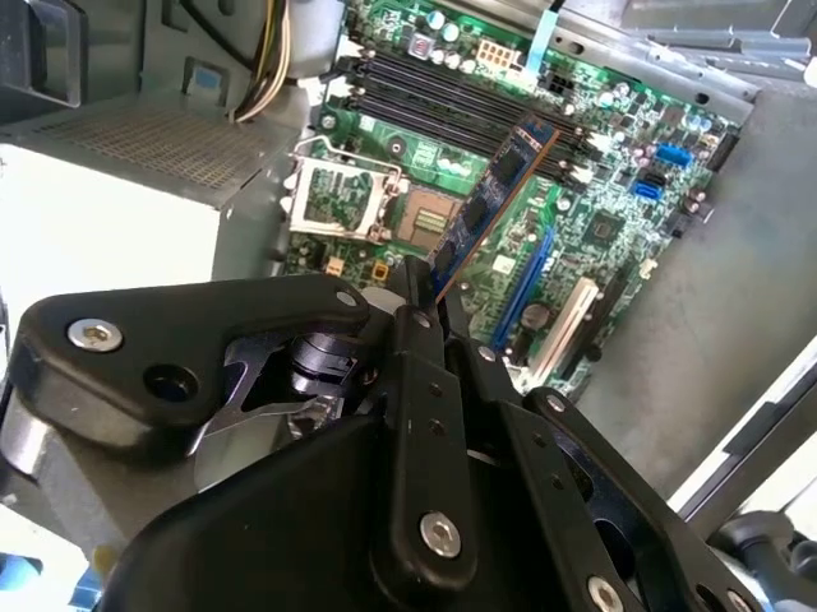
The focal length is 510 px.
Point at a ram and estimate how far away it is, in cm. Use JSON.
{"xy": [504, 191], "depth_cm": 13.4}
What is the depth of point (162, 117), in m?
0.26
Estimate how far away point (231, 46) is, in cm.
29.0
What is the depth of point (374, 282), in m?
0.36
